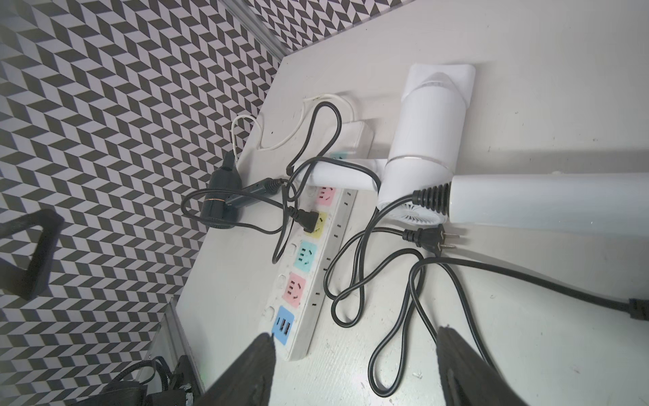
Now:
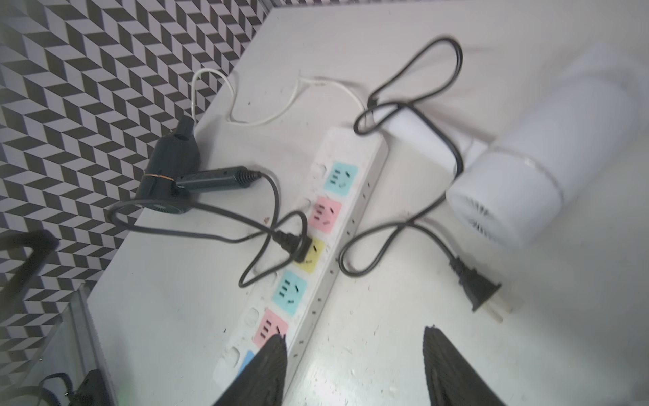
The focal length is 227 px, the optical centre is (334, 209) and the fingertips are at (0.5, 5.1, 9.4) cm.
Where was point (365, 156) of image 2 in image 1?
[353, 140]
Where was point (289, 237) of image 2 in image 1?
[300, 213]
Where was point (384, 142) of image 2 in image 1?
[367, 127]
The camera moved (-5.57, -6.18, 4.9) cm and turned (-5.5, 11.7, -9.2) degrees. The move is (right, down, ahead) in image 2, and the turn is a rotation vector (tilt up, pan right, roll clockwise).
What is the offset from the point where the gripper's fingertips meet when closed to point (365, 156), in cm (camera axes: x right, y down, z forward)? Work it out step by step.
Match in image 1: (353, 140)
Lens distortion: small
Corrected for the turn = (353, 140) rotated by (5.5, -11.7, 9.2) degrees = (319, 116)
Disparity in x = 319 - 365 = -46 px
Pixels from centre = 319 - 334 = -15 px
Depth = (focal length * move right - pixels from centre * move ahead) / disparity = (227 * (-5.57) - (-15) * 4.9) / (-46) = (-1264.39 - (-73.5)) / (-46) = -1190.89 / (-46) = 25.9 cm
Right of the camera ~ 3.5 cm
Down from the camera ~ -5.7 cm
Offset = (right, down, depth) - fingertips = (3.5, -5.7, 25.9) - (0.5, 5.1, 9.4) = (3.0, -10.8, 16.5) cm
Between the fingers? no
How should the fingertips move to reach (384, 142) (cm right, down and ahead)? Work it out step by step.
Match in image 1: (367, 127)
Lens distortion: small
Corrected for the turn = (367, 127) rotated by (5.5, -11.7, 9.2) degrees = (336, 106)
Disparity in x = 336 - 384 = -48 px
Pixels from centre = 336 - 334 = 2 px
Depth = (focal length * move right - pixels from centre * move ahead) / disparity = (227 * (-5.57) - 2 * 4.9) / (-48) = (-1264.39 - 9.8) / (-48) = -1274.19 / (-48) = 26.5 cm
Right of the camera ~ 5.8 cm
Down from the camera ~ -7.3 cm
Offset = (right, down, depth) - fingertips = (5.8, -7.3, 26.5) - (0.5, 5.1, 9.4) = (5.3, -12.4, 17.1) cm
Between the fingers? no
